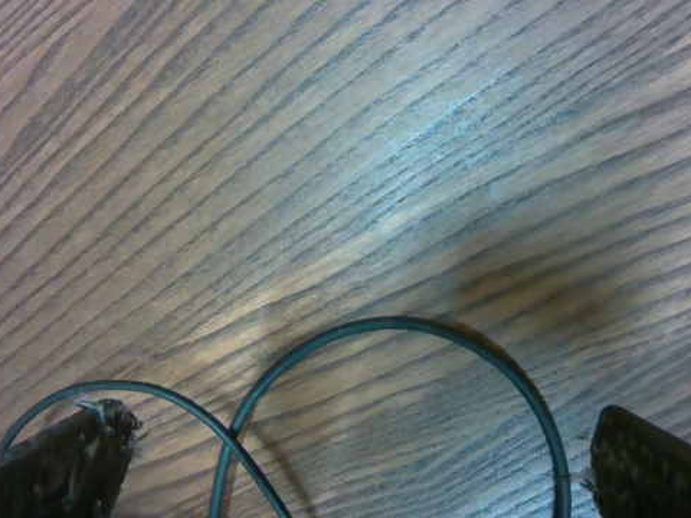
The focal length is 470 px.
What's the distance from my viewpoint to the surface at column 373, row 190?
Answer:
0.147 meters
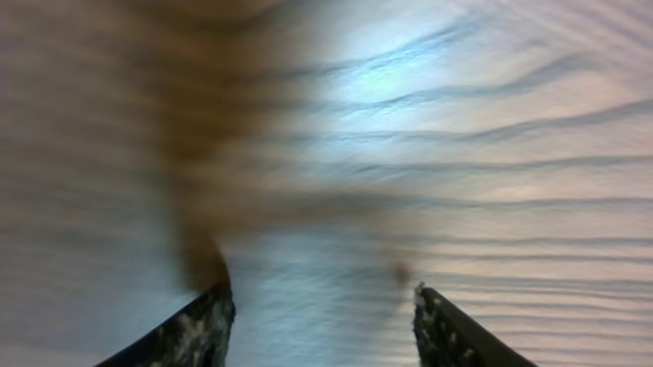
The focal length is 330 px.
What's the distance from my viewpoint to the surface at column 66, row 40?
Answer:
0.069 meters
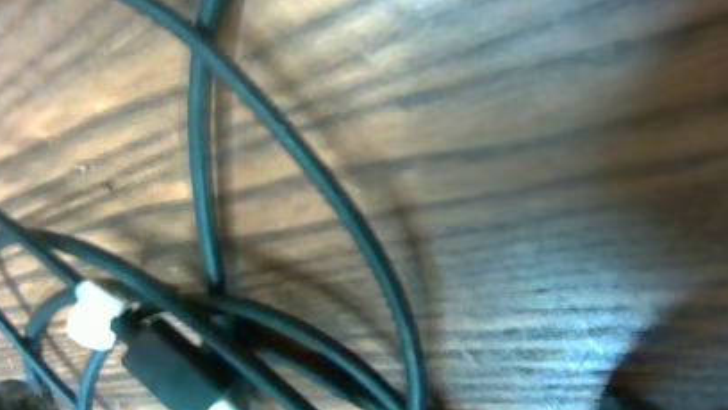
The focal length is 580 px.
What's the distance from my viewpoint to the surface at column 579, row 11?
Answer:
0.076 meters
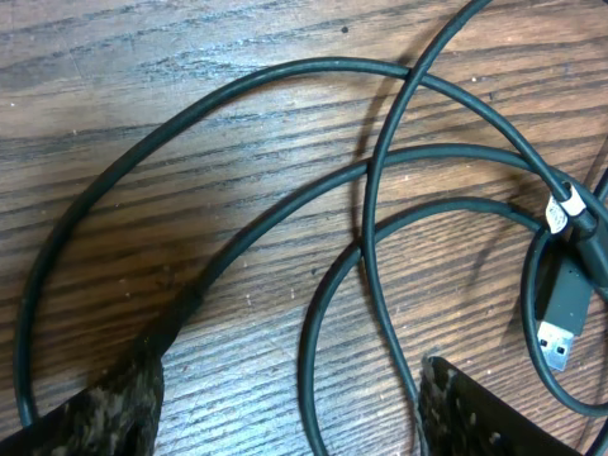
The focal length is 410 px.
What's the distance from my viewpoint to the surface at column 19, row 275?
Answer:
0.097 meters
